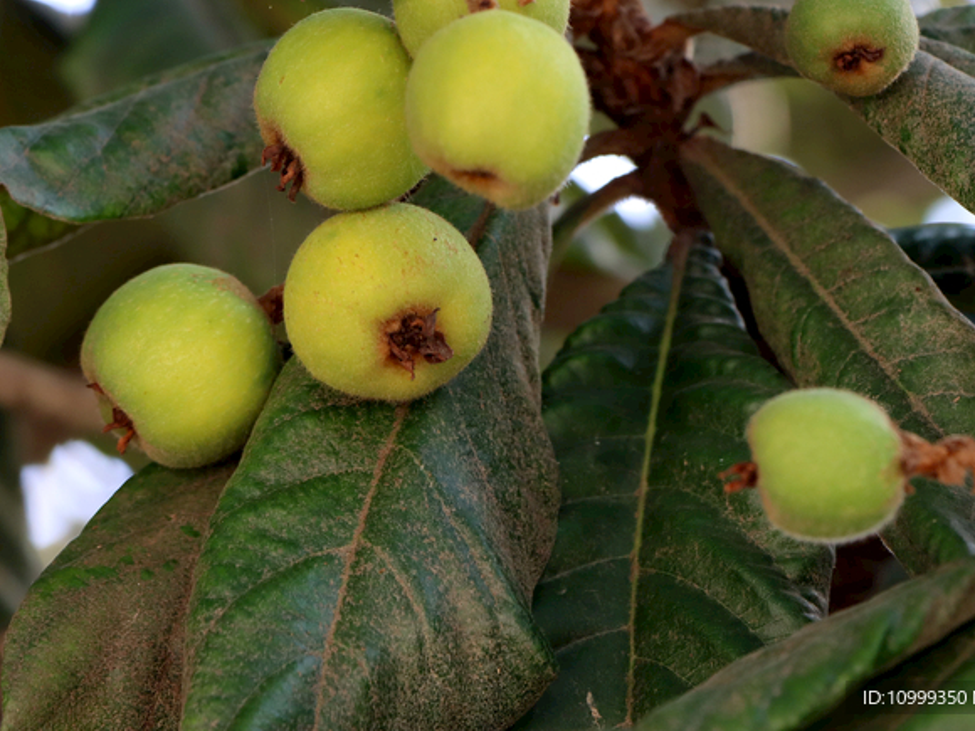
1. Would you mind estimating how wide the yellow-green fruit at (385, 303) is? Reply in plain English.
That'd be about 0.029 m.
